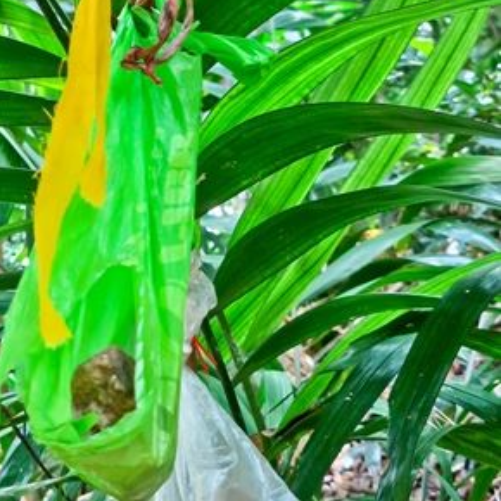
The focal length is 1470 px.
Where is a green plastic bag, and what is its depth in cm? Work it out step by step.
Position in the image: (116, 287)
Edge pixels: (82, 474), (147, 38)
Size in pixels = sqrt((147 - 82)^2 + (474 - 38)^2) = 441 px
Physical size: about 25.6 cm
Depth = focal length * physical size / size in pixels = 1470 * 25.6 / 441 = 85.3 cm
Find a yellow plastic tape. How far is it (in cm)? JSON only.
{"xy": [78, 102], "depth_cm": 79.2}
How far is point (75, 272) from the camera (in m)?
0.86
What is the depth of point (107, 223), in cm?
86.9
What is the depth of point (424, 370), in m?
1.09
